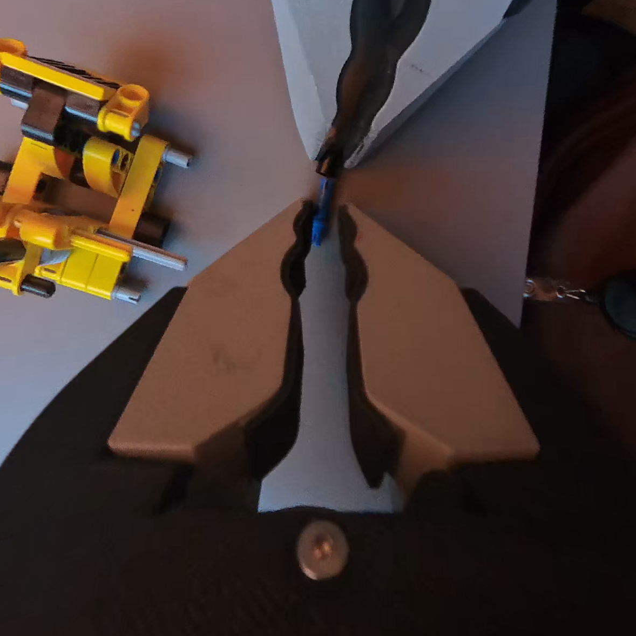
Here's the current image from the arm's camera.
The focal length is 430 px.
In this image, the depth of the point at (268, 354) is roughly 8.2 centimeters.
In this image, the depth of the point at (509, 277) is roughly 16.5 centimeters.
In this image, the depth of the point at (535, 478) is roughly 6.5 centimeters.
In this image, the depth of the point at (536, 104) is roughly 15.2 centimeters.
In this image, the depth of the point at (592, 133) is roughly 23.7 centimeters.
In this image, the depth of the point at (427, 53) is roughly 10.5 centimeters.
